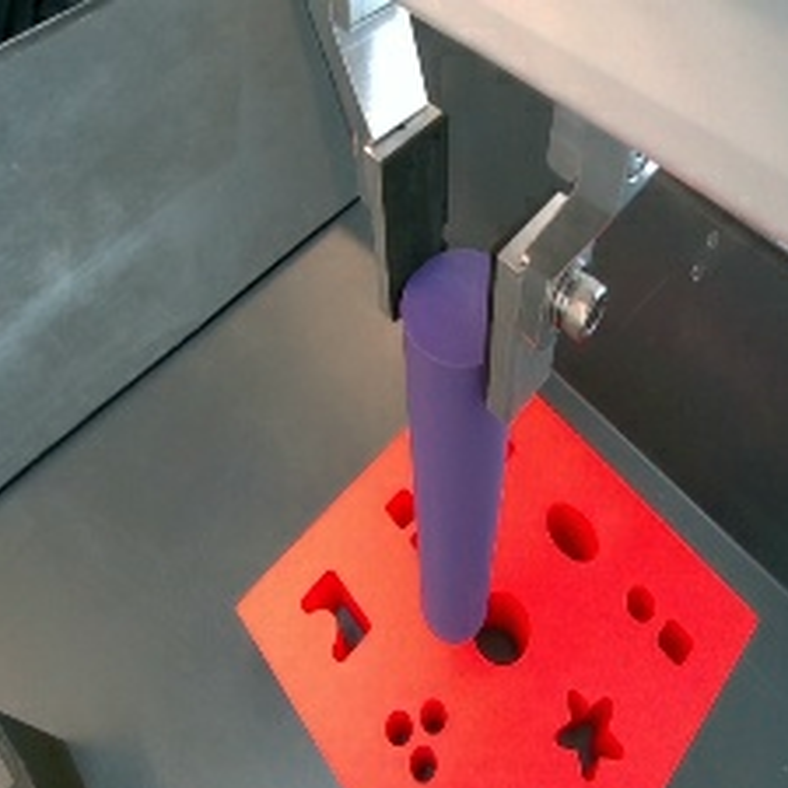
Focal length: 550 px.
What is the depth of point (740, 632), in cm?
32.6
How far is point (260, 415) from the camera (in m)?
0.46
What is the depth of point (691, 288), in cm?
33.8
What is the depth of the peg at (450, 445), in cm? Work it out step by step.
Actual span ≈ 3.1 cm
Endpoints: (410, 449), (504, 442)
Span in pixels = √((504 − 410)² + (449 − 442)²) = 94 px
Depth = focal length × actual span / span in pixels = 550 × 3.1 / 94 = 18.1 cm
